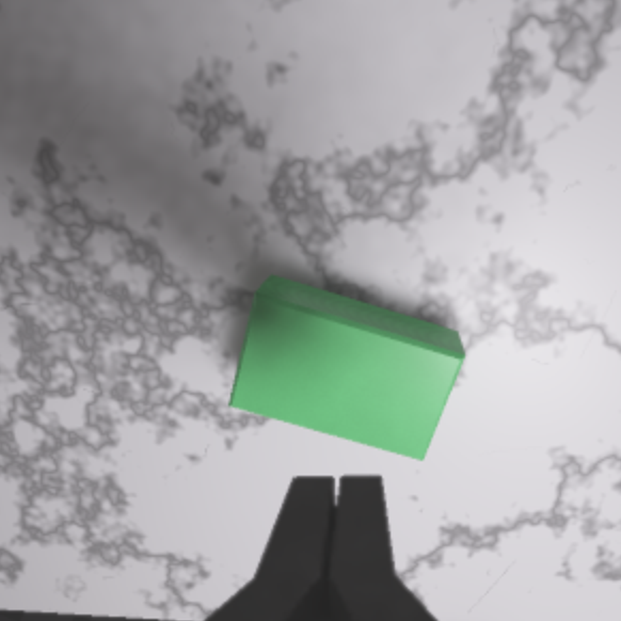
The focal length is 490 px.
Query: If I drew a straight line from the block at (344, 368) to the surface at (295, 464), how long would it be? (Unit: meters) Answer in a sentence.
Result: In the real scene, the block at (344, 368) and the surface at (295, 464) are separated by 0.064 m, point to point.
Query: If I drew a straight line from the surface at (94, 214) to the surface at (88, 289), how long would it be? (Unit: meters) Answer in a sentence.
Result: In the real scene, the surface at (94, 214) and the surface at (88, 289) are separated by 0.028 m, point to point.
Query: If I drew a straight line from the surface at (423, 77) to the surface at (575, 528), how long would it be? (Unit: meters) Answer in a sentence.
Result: In the real scene, the surface at (423, 77) and the surface at (575, 528) are separated by 0.184 m, point to point.
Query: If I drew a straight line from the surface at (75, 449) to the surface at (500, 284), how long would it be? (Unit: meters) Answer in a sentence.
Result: In the real scene, the surface at (75, 449) and the surface at (500, 284) are separated by 0.180 m, point to point.
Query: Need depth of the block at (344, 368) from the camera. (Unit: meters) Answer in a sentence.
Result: The distance from the camera to the block at (344, 368) comes out to 0.157 m.
